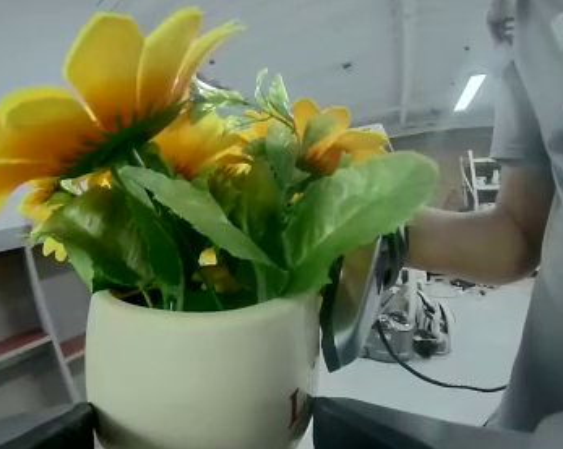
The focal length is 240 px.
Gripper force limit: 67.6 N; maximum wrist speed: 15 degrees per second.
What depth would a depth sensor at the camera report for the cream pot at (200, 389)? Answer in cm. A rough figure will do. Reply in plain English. The cream pot at (200, 389) sits about 5 cm away.
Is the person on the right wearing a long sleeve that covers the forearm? No, the sleeve is short and the forearm is bare.
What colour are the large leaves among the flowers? The large leaves are green.
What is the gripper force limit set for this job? 67.6 N
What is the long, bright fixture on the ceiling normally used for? It is normally used to light up the room.
